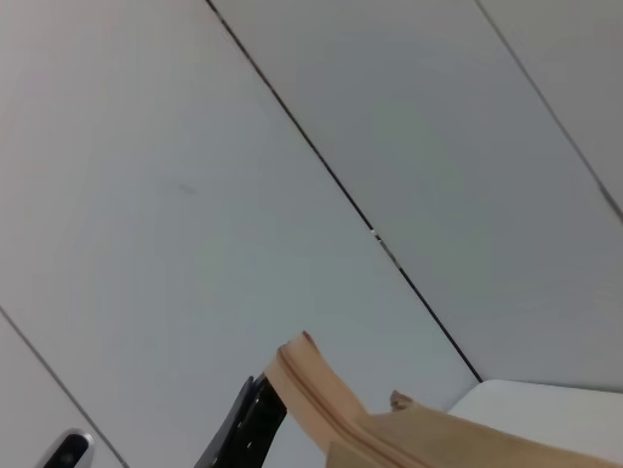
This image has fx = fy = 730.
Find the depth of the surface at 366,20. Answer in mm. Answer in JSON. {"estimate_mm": 728}
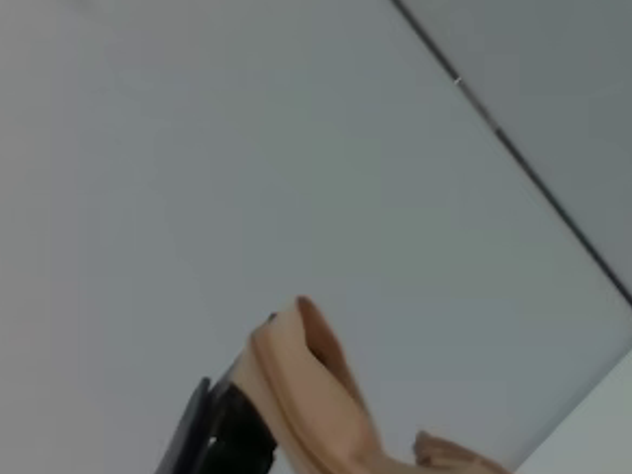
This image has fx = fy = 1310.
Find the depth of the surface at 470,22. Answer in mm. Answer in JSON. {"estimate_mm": 853}
